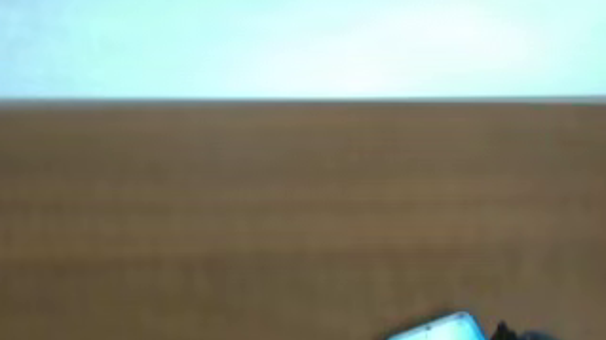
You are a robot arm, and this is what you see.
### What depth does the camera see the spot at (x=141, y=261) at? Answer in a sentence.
It's roughly 46 centimeters from the lens.

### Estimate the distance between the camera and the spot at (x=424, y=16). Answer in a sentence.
I'd say 50 centimeters.

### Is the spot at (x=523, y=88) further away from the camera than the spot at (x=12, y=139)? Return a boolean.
True

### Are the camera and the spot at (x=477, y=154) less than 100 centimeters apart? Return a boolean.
True

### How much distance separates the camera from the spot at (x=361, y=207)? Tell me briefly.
Roughly 52 centimeters.

